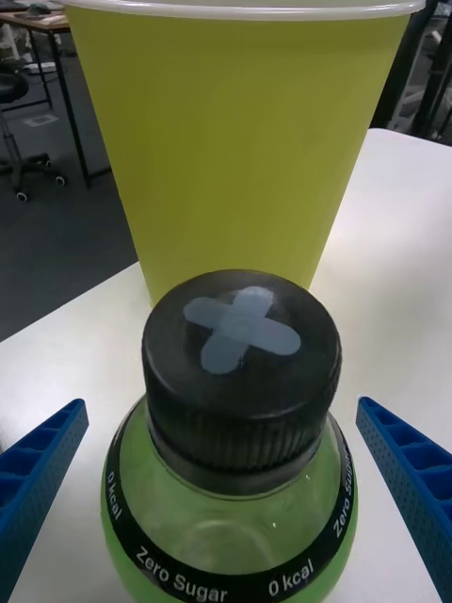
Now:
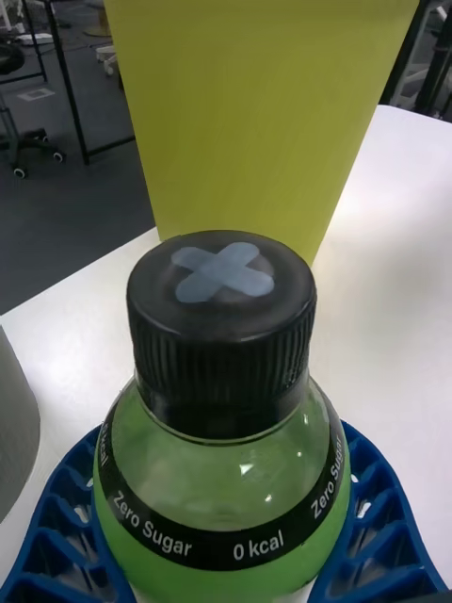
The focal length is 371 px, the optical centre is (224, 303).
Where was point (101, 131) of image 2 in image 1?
[103, 154]
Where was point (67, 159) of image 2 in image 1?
[69, 183]
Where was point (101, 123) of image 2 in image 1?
[103, 147]
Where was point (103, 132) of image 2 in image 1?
[104, 155]
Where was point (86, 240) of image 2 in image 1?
[86, 263]
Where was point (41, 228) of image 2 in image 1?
[42, 251]
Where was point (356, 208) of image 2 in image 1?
[349, 235]
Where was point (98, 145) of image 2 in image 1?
[99, 168]
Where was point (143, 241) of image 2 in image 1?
[128, 273]
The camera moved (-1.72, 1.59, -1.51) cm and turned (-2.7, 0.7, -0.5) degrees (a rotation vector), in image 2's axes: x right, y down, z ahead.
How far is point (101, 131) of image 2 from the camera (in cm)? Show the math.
Match in image 1: (103, 154)
Lens distortion: small
With the camera's turn undone = (103, 154) rotated by (2.7, -0.7, 0.5) degrees = (97, 132)
Parallax in x = 97 - 101 = -4 px, too small to triangulate
Depth ≈ 216.5 cm
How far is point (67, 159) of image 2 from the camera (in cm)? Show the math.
Match in image 1: (69, 183)
Lens distortion: small
With the camera's turn undone = (69, 183) rotated by (2.7, -0.7, 0.5) degrees = (62, 161)
Parallax in x = 62 - 67 = -5 px, too small to triangulate
Depth ≈ 200.3 cm
